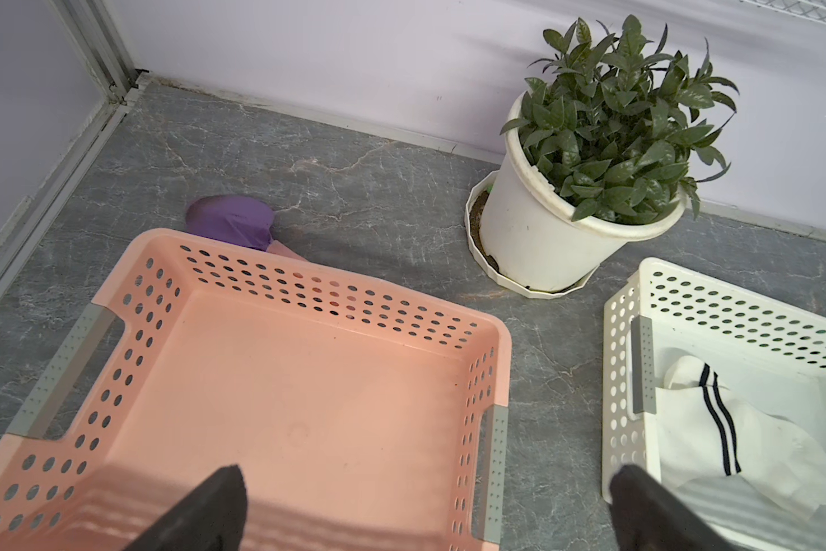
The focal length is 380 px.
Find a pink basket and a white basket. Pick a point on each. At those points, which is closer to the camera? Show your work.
Pink basket: pixel (285, 410), depth ≈ 32.3 cm
White basket: pixel (750, 316), depth ≈ 40.4 cm
Compare the depths: 32.3 < 40.4
Closer: pink basket
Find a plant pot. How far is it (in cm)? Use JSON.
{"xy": [535, 235], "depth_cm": 34.4}
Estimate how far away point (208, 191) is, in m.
0.41
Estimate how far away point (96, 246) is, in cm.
36.0
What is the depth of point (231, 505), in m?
0.09
